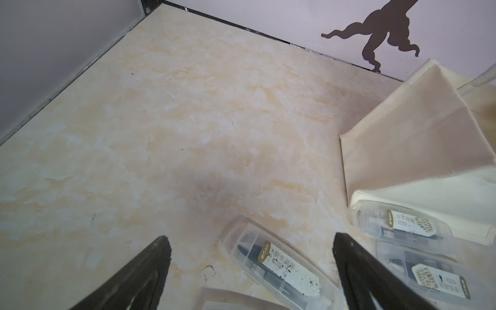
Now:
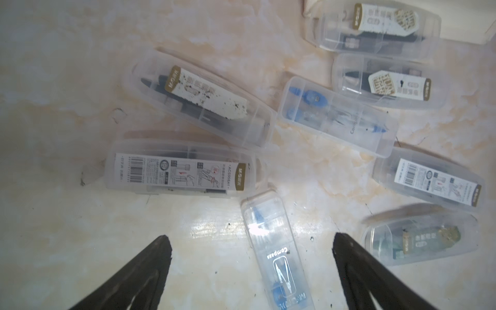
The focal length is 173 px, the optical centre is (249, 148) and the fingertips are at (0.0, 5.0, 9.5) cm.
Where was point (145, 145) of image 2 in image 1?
out of view
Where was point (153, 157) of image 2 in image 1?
out of view
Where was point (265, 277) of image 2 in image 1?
out of view
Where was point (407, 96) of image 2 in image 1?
[450, 292]
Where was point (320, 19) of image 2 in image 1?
[362, 213]
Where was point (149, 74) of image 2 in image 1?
[244, 242]
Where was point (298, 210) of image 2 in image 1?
out of view
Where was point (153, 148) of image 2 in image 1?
out of view
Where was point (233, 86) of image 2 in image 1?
[306, 262]
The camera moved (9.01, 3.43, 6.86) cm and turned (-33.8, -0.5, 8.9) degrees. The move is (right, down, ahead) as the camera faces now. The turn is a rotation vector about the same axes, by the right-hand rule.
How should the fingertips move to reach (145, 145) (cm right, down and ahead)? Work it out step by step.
Same point in image 1: out of view, so can't triangulate
Depth by eye: about 15.1 cm
Right of the camera = (x - centre x) * depth / focal length = (145 - 249) * 15.1 / 173 = -9.1 cm
Down from the camera = (y - centre y) * depth / focal length = (145 - 148) * 15.1 / 173 = -0.3 cm
From the fingertips = (right, down, depth) - fingertips = (-9.1, -0.3, 15.1) - (0.0, 5.0, 9.5) = (-9.1, -5.3, 5.6) cm
Between the fingers? no
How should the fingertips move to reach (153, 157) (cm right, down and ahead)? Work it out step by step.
Same point in image 1: out of view, so can't triangulate
Depth by eye: about 14.9 cm
Right of the camera = (x - centre x) * depth / focal length = (153 - 249) * 14.9 / 173 = -8.3 cm
Down from the camera = (y - centre y) * depth / focal length = (157 - 148) * 14.9 / 173 = 0.8 cm
From the fingertips = (right, down, depth) - fingertips = (-8.3, 0.8, 14.9) - (0.0, 5.0, 9.5) = (-8.3, -4.2, 5.4) cm
Between the fingers? no
